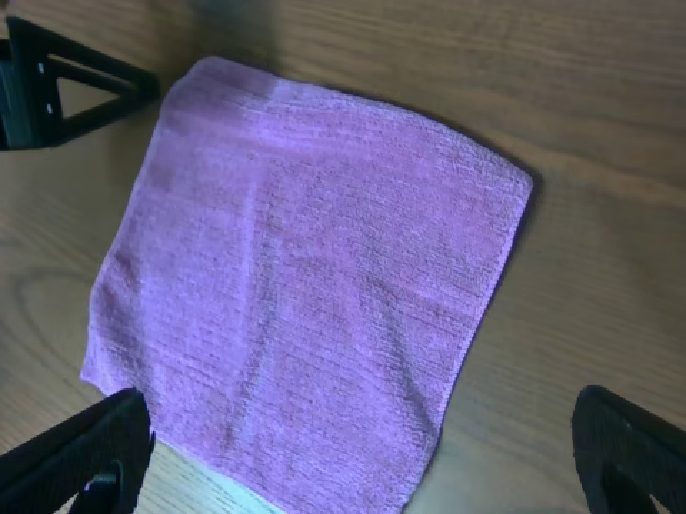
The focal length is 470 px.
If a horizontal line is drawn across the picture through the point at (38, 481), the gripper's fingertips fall above it.
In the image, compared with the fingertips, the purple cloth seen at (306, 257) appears higher.
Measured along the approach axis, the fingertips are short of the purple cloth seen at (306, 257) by 22.9 cm.
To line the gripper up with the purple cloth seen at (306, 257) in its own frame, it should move 3.6 cm left and 6.8 cm down.
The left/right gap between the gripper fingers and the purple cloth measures 3.6 cm left.
